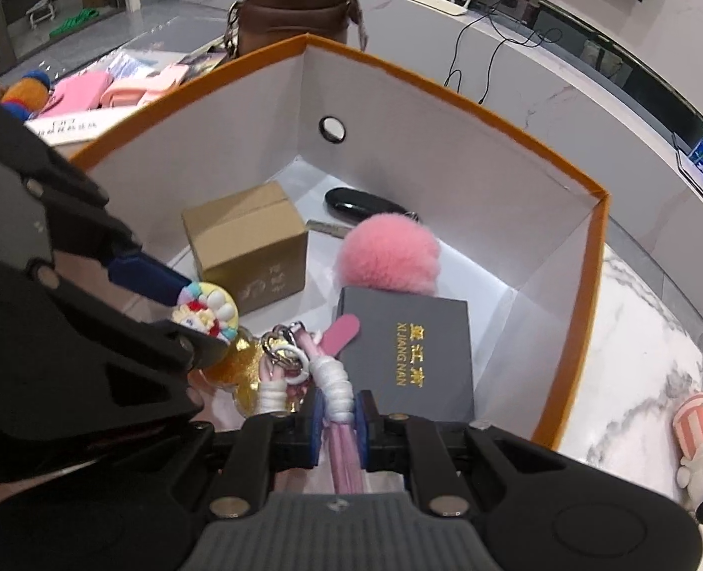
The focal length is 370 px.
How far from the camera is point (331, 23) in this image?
0.276m

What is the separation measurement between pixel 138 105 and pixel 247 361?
0.901 ft

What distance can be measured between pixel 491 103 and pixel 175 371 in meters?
1.291

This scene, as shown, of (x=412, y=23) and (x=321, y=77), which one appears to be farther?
(x=412, y=23)

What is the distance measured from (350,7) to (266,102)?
0.521 feet

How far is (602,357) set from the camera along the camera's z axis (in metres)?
0.253

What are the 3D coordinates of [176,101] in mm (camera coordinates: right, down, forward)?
(-86, -94, 157)

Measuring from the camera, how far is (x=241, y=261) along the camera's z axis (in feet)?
0.594

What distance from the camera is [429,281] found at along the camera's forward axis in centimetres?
21.3

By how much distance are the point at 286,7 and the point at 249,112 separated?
0.135 metres

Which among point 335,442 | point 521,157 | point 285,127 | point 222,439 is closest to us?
point 222,439

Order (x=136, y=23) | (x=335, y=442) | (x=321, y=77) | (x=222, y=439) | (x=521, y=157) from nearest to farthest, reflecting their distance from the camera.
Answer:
(x=222, y=439), (x=335, y=442), (x=521, y=157), (x=321, y=77), (x=136, y=23)

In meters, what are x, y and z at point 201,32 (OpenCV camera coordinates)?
(-0.212, -0.375, 0.422)

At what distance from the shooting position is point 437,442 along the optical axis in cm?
8.0

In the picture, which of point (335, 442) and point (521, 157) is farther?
point (521, 157)

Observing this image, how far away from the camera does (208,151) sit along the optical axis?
0.202m

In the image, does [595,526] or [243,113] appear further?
[243,113]

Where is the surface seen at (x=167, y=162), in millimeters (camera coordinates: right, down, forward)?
(-99, -68, 178)

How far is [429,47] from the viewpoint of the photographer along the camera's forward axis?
3.595ft

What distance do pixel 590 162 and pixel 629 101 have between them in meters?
0.381

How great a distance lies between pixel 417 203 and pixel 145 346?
0.216 metres

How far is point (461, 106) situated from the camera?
0.191m

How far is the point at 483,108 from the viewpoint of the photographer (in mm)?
185
